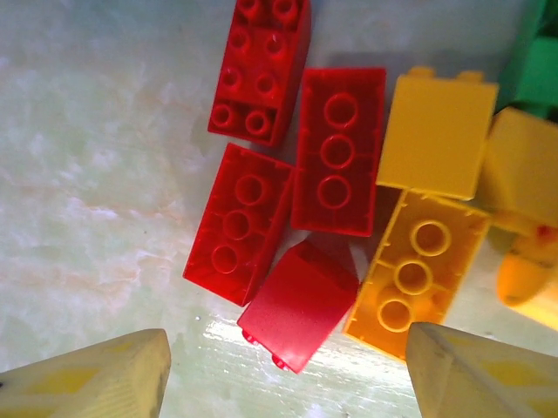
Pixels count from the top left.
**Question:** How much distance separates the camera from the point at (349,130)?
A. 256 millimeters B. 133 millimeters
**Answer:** B

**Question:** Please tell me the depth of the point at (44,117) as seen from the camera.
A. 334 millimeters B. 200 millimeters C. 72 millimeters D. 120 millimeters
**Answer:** B

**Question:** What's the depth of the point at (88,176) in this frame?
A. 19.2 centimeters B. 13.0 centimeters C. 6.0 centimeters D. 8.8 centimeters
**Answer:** A

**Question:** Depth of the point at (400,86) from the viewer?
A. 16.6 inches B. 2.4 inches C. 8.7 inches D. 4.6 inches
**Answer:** D

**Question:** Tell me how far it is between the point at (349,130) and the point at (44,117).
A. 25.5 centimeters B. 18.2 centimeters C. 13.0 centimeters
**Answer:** B

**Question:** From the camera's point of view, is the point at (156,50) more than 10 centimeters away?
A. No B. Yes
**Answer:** B

